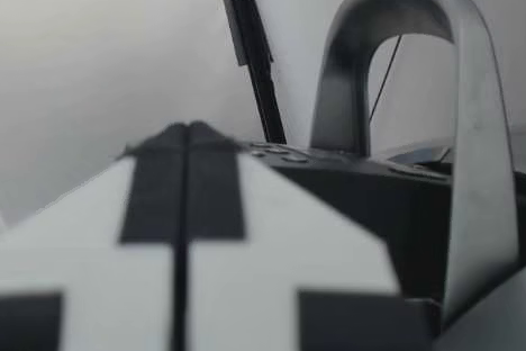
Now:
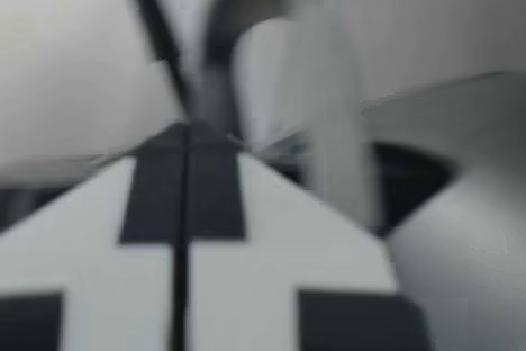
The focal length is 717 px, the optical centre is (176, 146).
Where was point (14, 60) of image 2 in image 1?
[102, 47]
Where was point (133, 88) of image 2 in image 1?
[214, 89]
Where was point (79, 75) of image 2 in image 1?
[163, 70]
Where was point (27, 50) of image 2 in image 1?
[116, 39]
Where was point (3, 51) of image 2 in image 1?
[93, 37]
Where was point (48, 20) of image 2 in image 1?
[141, 13]
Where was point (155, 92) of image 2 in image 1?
[236, 97]
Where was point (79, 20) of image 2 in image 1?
[171, 16]
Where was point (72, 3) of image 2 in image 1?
out of view
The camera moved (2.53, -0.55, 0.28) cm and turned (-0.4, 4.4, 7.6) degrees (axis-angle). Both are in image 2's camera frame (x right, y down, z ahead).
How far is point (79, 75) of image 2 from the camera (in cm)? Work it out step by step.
Same point in image 1: (163, 70)
Lens distortion: small
Without the rotation = (163, 70) rotated by (0.4, -4.4, -7.6) degrees = (98, 71)
Shift in x = 98 - 79 = 19 px
Pixels from centre = 98 - 176 = -78 px
Depth = (focal length * move right - pixels from centre * move ahead) / shift = (717 * 2.53 - (-78) * 0.28) / 19 = (1814.01 - (-21.84)) / 19 = 1835.85 / 19 = 96.6 cm
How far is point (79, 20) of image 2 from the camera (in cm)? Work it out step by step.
Same point in image 1: (171, 16)
Lens distortion: small
Without the rotation = (171, 16) rotated by (0.4, -4.4, -7.6) degrees = (98, 16)
Shift in x = 98 - 79 = 19 px
Pixels from centre = 98 - 176 = -78 px
Depth = (focal length * move right - pixels from centre * move ahead) / shift = (717 * 2.53 - (-78) * 0.28) / 19 = (1814.01 - (-21.84)) / 19 = 1835.85 / 19 = 96.6 cm
